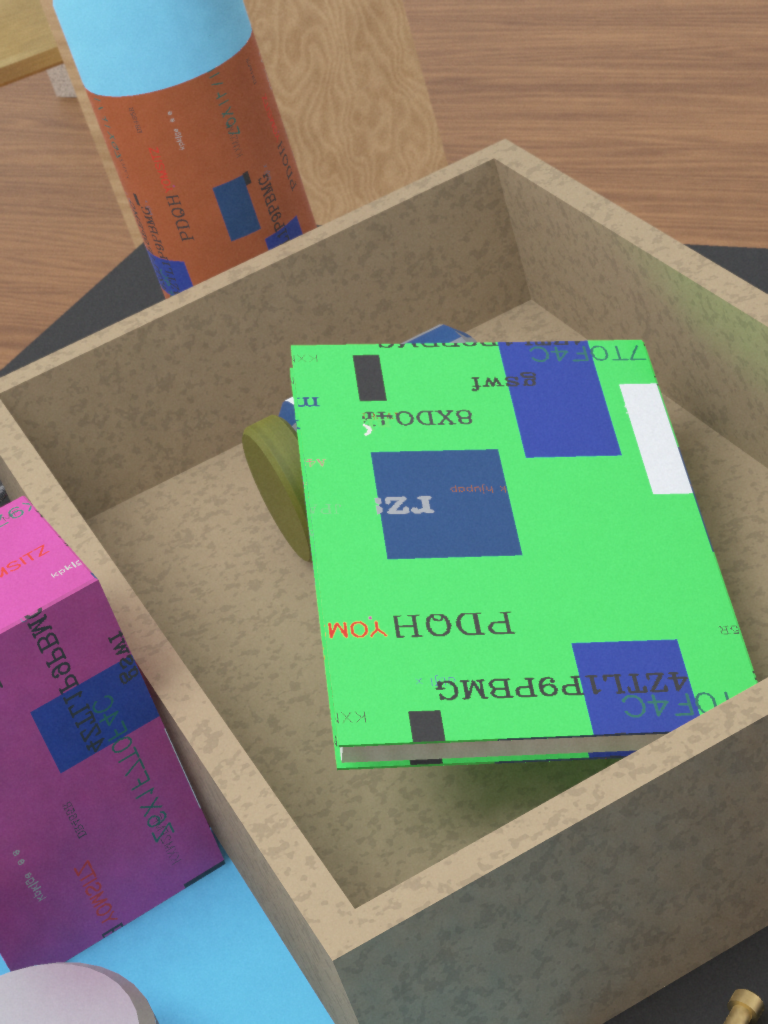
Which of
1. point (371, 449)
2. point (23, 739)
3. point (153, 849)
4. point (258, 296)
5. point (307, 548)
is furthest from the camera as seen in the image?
point (258, 296)

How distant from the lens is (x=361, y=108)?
243.4cm

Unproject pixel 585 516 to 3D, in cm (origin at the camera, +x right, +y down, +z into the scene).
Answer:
(6.9, 0.2, 68.0)

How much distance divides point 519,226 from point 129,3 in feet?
0.63

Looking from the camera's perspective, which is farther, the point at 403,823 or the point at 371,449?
the point at 371,449

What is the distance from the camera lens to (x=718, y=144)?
8.793 feet

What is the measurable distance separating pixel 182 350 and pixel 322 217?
5.201 feet

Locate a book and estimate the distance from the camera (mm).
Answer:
(506, 554), 663 mm

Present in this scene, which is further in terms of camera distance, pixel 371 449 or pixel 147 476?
pixel 147 476

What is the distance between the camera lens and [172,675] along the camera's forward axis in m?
0.63

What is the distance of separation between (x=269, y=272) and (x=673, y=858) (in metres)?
0.37

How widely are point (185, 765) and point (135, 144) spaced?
30.7 cm

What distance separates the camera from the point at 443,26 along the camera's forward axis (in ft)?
10.73

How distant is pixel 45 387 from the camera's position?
2.681 ft

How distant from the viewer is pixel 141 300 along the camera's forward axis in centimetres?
101.2

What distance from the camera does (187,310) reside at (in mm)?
830

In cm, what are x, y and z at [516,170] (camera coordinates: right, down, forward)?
(5.6, -14.5, 84.5)

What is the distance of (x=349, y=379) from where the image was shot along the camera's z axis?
727mm
